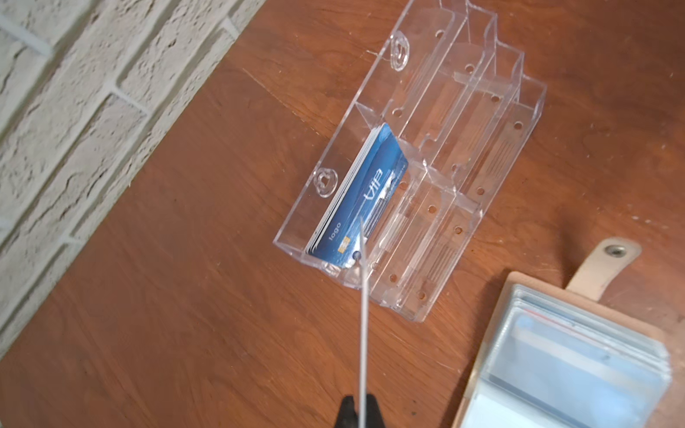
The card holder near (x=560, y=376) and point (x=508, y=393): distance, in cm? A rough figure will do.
4 centimetres

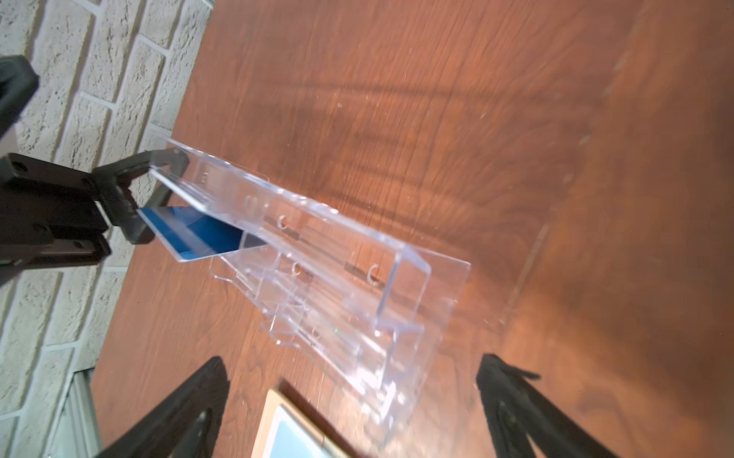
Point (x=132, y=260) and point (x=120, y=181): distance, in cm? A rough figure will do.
29 centimetres

